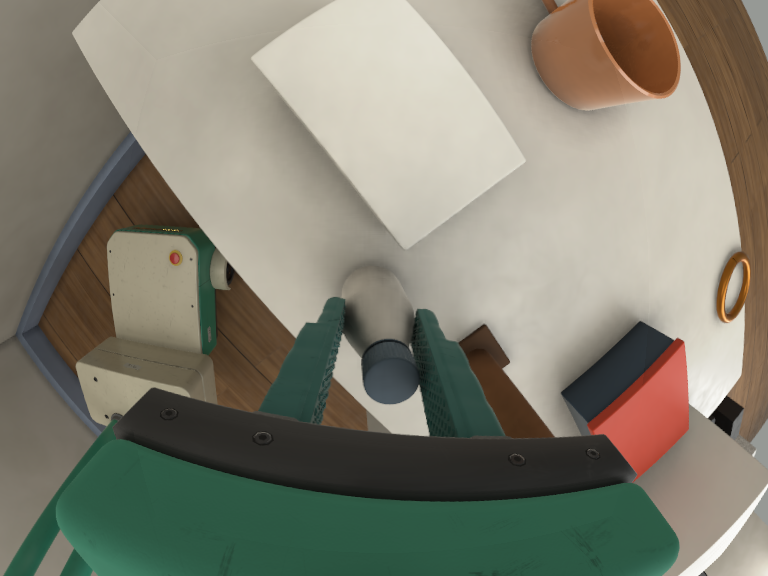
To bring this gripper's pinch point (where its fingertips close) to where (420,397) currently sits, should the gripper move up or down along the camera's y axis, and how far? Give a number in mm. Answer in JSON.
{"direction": "down", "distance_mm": 82}

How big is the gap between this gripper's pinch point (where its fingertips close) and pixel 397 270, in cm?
7.0

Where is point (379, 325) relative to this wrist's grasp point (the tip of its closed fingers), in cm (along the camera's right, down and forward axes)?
(0.1, -0.1, -3.2)

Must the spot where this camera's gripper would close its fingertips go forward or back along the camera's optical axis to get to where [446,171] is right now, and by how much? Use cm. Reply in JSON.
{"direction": "back", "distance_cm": 3.7}

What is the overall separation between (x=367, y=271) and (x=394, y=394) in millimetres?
114

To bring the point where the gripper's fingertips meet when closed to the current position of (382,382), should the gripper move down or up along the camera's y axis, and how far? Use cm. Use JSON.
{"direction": "down", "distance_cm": 2.1}

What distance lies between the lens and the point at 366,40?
14.5cm

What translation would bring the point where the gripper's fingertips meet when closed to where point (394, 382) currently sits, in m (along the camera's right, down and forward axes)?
(0.008, 0.022, -0.061)

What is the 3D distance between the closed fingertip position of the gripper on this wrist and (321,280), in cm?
7.7

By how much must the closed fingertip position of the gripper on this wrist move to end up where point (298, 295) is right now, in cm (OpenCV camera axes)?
(-6.5, -1.5, 5.8)

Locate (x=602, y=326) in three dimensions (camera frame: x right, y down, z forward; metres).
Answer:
(0.233, 0.041, 0.306)

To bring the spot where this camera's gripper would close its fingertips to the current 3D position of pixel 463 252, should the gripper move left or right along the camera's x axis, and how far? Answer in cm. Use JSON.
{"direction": "right", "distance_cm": 6.8}

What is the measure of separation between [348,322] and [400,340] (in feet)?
0.133

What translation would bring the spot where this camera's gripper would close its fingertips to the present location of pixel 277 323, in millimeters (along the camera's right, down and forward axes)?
(-382, 108, 966)

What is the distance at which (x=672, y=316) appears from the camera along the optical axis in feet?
1.046

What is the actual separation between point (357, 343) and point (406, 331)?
27 millimetres

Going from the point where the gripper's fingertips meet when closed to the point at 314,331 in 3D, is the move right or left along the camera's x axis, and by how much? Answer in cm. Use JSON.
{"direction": "left", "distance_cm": 2.8}

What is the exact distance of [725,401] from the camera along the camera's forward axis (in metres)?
1.594

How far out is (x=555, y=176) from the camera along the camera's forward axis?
10.07 inches

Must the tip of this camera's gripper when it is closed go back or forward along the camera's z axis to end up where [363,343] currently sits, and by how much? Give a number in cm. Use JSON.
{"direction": "back", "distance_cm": 3.4}
